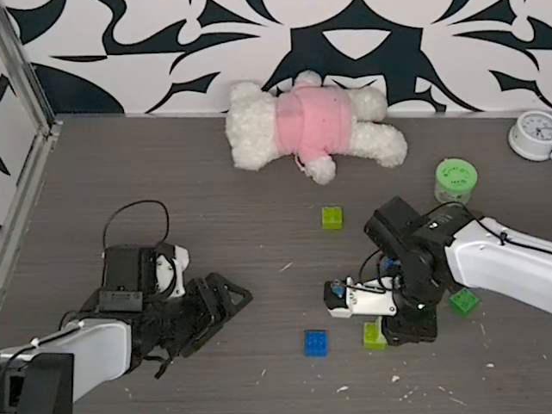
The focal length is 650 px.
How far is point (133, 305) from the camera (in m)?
0.75
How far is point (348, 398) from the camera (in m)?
0.90
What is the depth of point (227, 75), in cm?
120.1
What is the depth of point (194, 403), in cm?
89.3
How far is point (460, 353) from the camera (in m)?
0.94
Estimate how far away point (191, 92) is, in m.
1.23
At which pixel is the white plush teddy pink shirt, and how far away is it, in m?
(314, 124), 1.096 m
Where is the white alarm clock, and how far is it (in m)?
(534, 134), 1.159 m
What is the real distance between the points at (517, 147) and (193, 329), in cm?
65.7
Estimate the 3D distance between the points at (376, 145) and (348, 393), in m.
0.43
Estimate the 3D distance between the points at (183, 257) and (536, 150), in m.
0.64
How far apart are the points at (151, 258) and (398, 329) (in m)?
0.32
